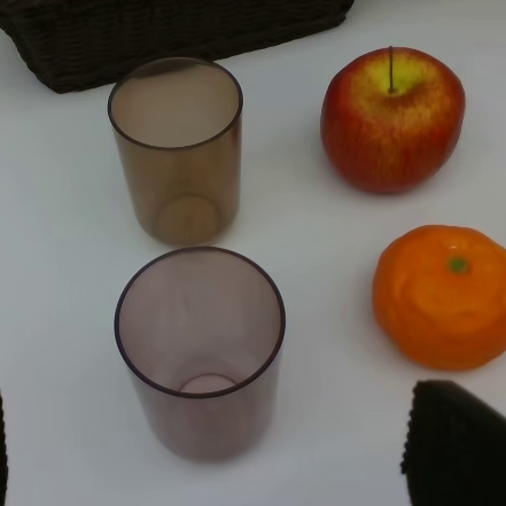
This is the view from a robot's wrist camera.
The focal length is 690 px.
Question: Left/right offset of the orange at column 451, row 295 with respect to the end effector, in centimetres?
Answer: right 13.0 cm

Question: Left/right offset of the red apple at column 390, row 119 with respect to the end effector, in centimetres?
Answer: right 11.6 cm

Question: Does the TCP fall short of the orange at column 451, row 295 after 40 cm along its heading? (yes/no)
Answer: no

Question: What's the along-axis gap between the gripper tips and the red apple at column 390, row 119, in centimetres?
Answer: 29.5 cm

